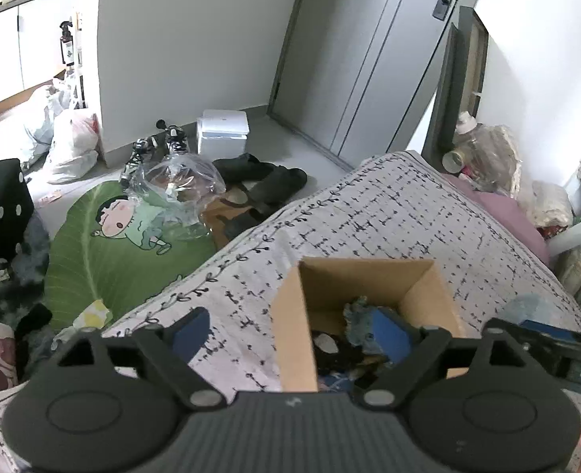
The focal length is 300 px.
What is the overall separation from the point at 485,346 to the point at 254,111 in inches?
63.18

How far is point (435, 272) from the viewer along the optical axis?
0.282m

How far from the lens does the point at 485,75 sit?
773 mm

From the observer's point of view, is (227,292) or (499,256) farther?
(499,256)

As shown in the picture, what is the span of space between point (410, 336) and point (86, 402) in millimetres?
107

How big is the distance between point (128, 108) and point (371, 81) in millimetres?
1005

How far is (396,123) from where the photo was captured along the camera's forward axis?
1.127 meters

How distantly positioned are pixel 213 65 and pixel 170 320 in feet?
3.940

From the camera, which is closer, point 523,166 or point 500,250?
point 500,250

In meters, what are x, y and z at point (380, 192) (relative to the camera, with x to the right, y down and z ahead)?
(0.154, -0.076, 0.491)

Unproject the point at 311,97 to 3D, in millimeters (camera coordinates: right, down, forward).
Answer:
(102, -691, 1353)

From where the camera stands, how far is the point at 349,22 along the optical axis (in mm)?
1020

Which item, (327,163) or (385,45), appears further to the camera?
(327,163)

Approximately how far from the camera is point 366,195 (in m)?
0.477

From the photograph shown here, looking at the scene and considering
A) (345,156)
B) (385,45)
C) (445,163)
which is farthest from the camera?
(345,156)

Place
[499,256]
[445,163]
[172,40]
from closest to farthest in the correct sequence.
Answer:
1. [499,256]
2. [445,163]
3. [172,40]

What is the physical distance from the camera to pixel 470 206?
1.774 feet

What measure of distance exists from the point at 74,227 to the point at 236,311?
860mm

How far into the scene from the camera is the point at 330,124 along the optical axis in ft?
4.456

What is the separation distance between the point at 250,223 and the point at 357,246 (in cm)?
63.3

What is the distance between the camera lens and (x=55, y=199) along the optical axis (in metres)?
0.865

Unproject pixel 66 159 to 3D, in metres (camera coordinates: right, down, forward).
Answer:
(-0.864, -0.298, 0.872)

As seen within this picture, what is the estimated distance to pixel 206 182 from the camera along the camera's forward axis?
3.362 feet
